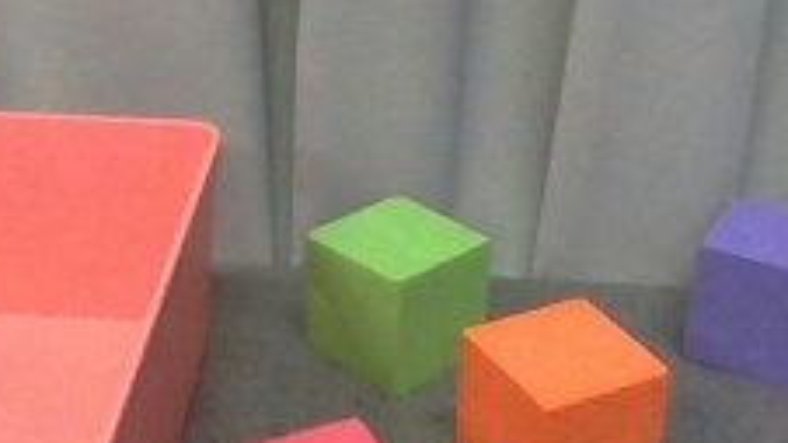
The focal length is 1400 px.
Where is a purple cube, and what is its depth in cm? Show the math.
Location: (775, 263)
Edge pixels: (745, 376), (787, 210)
Span in the image = sqrt((787 - 745)^2 + (376 - 210)^2) = 171 px
Real span: about 8.1 cm
Distance from the camera = focal length * real span / span in the image = 1400 * 8.1 / 171 = 66.3 cm
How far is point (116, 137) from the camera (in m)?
0.614
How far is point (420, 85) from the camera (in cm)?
66.4
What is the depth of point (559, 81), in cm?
68.1
